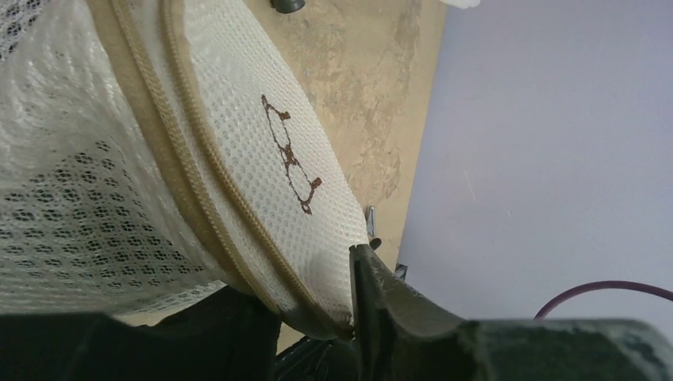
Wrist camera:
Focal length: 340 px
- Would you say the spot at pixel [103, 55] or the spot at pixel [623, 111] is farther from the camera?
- the spot at pixel [623, 111]
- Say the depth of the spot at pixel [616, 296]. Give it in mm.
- about 521 millimetres
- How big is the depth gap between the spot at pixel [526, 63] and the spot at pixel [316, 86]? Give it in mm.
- about 220 millimetres
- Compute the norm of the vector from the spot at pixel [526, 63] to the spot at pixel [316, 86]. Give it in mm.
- about 407 millimetres
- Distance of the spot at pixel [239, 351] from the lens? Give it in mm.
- about 77 millimetres
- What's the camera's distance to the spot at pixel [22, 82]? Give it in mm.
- about 79 millimetres
